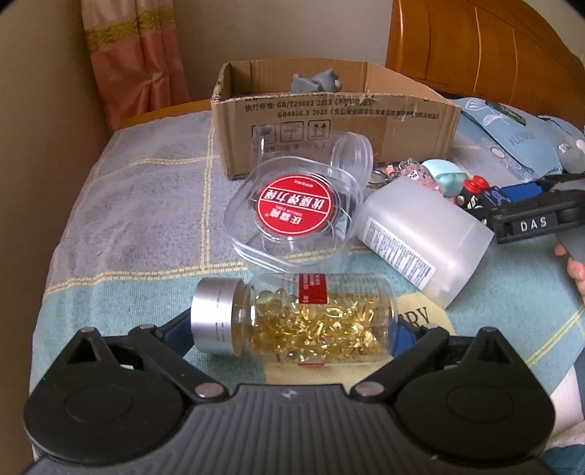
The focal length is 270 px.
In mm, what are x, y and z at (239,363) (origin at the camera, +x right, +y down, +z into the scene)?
(-27, 63, 135)

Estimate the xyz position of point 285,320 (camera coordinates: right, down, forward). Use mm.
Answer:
(-2, 33, 116)

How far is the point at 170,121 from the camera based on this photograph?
34.5cm

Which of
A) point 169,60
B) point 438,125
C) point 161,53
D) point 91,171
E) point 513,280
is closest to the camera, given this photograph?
point 513,280

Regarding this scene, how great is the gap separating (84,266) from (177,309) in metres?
0.095

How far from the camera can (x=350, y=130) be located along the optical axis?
22.7 cm

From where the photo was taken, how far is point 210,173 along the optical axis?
25.2 cm

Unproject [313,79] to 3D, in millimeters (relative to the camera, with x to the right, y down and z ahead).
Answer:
(32, -216, 308)

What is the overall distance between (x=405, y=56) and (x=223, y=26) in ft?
1.978

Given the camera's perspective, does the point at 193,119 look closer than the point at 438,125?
No

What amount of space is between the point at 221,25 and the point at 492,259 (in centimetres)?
97.1

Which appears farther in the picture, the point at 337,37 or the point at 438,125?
the point at 337,37

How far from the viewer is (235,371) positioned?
0.132 m

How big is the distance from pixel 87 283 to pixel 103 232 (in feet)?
0.169

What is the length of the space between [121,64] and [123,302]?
62.0cm

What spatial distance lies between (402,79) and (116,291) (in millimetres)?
417

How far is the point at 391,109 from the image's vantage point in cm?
21.6

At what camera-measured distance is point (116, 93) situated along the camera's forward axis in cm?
51.0

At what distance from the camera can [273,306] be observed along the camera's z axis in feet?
0.388

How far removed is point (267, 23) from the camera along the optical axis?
2.265 feet

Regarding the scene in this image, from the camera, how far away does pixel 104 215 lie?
207 mm

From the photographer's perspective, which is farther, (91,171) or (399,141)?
(91,171)

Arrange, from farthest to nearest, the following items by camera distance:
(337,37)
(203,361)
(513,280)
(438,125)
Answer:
1. (337,37)
2. (438,125)
3. (513,280)
4. (203,361)
